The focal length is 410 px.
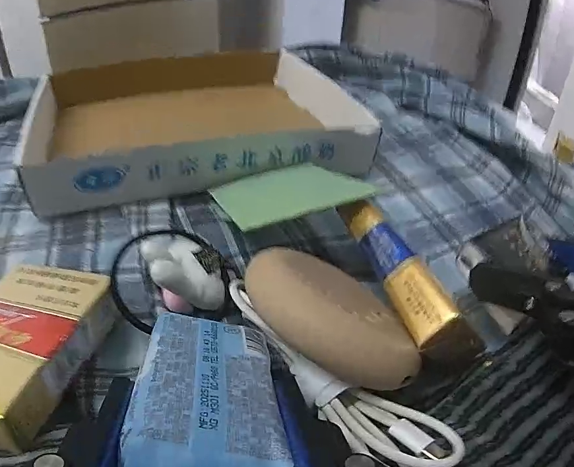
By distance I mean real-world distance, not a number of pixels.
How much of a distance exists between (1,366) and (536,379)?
202 millimetres

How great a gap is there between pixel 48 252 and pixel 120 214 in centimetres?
5.0

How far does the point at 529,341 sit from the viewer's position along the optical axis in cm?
15.4

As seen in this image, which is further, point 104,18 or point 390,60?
point 104,18

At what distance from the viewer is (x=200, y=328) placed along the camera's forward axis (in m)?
0.13

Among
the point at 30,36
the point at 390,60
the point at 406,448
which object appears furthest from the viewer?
the point at 30,36

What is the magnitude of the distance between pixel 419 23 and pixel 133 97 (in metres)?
1.50

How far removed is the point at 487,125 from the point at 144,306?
34.5 cm

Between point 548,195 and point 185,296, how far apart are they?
33.4 centimetres

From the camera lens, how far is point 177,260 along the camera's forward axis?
176 millimetres

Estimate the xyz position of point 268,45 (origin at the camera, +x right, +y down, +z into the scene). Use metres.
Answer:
(-0.040, -0.711, 1.421)

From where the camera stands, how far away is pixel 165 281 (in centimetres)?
15.9

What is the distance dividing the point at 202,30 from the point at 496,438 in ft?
4.13

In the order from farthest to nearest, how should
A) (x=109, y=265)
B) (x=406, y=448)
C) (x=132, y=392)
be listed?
(x=109, y=265)
(x=406, y=448)
(x=132, y=392)

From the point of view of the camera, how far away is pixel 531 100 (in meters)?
2.03

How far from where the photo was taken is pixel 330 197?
0.19 m

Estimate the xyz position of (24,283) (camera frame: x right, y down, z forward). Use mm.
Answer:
(-116, 20, 153)

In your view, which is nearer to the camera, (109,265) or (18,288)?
(18,288)

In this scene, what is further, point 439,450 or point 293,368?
point 293,368

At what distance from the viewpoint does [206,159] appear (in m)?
0.24

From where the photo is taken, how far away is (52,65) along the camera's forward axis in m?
0.98

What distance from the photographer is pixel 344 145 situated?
0.27 metres

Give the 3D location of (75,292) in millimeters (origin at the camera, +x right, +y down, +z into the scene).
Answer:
(-88, 24, 153)
